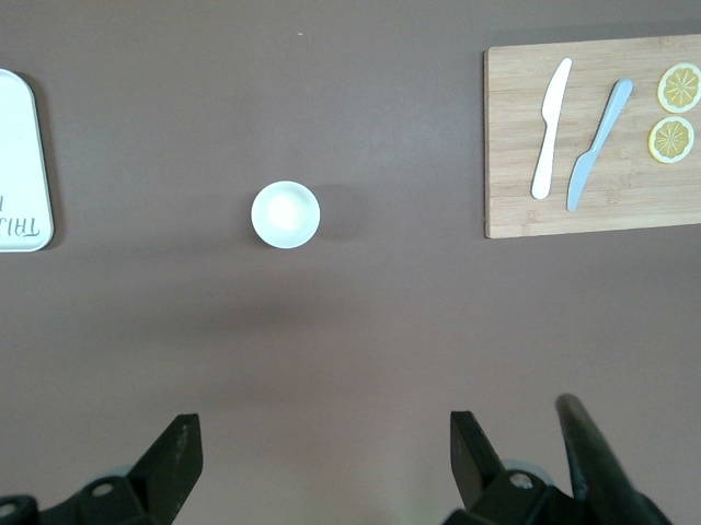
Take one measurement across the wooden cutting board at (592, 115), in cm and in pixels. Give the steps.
Actual span ≈ 23.8 cm
Edge pixels: (588, 42), (599, 230)
Span in the image = √((599 - 588)² + (230 - 42)²) = 188 px
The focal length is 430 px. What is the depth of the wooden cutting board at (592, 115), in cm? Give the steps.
Depth = focal length × actual span / span in the image = 430 × 23.8 / 188 = 54.4 cm
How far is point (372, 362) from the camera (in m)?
0.60
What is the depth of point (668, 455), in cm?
65.5
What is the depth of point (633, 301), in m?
0.60
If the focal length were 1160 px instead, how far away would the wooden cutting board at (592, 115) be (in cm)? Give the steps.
Depth = focal length × actual span / span in the image = 1160 × 23.8 / 188 = 146.9 cm
